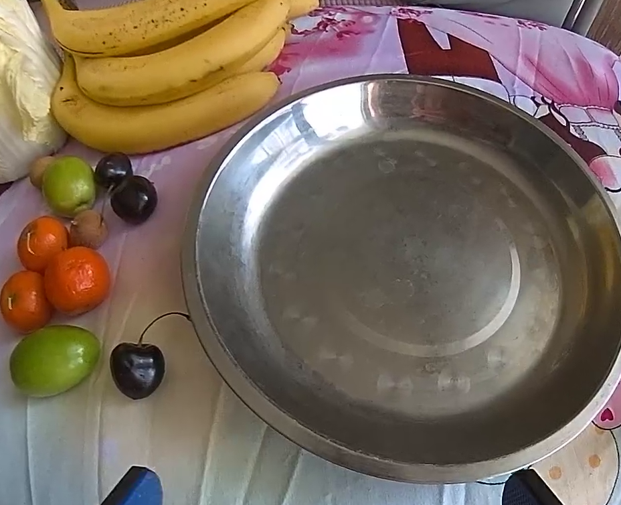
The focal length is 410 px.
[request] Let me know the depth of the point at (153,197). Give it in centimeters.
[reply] 24.6 centimeters or so.
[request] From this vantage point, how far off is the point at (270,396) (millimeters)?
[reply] Somewhere near 158 millimeters.
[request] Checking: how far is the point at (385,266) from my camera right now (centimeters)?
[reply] 21.9 centimeters or so.
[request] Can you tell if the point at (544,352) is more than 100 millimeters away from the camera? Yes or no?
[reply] Yes
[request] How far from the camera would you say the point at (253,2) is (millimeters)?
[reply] I'd say 265 millimeters.
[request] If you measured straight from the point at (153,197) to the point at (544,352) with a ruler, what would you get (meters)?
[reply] I'd say 0.243 meters.
